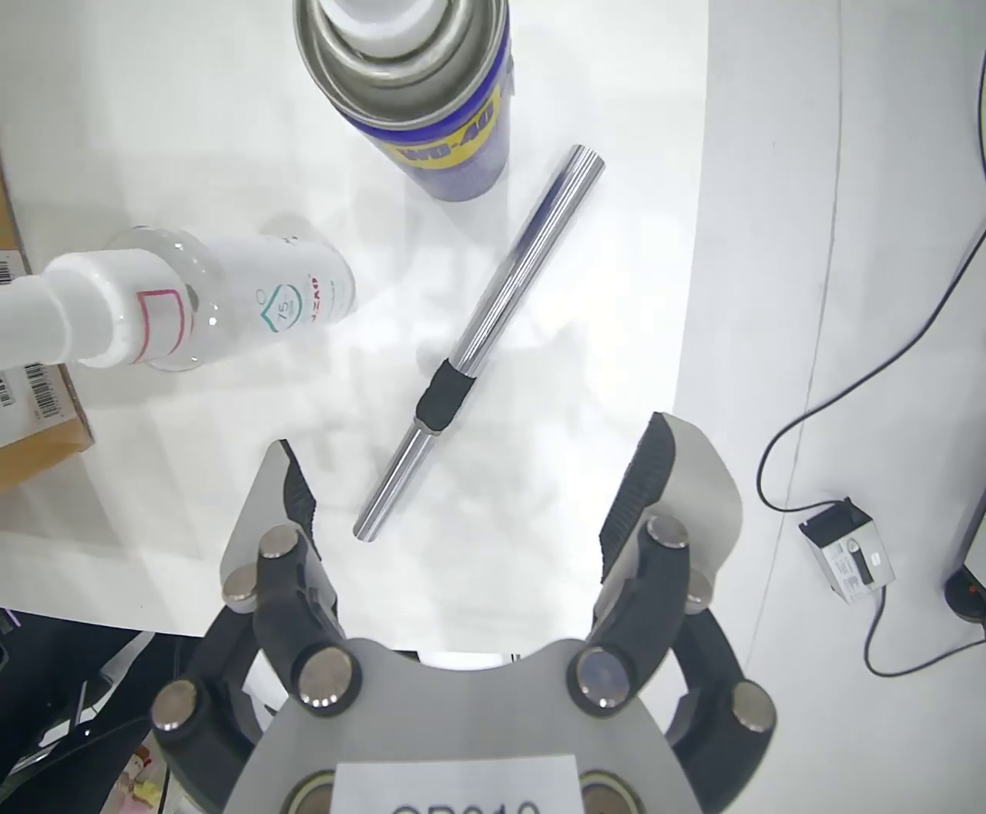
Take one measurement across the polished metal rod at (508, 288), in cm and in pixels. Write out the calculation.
Actual span: about 23.9 cm
Edge pixels: (358, 539), (591, 150)
Span in pixels = sqrt((591 - 358)^2 + (539 - 150)^2) = 453 px
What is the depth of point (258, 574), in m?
0.076
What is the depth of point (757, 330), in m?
0.723
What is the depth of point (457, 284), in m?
0.179
